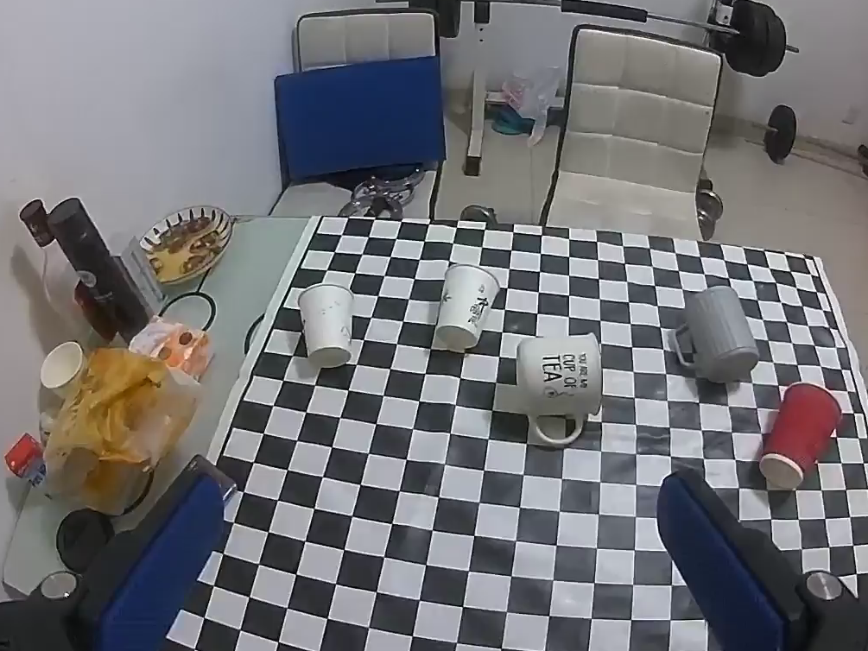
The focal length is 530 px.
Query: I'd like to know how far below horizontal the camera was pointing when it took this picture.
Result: 51 degrees
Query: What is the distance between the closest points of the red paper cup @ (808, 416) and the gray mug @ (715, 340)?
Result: 0.057 m
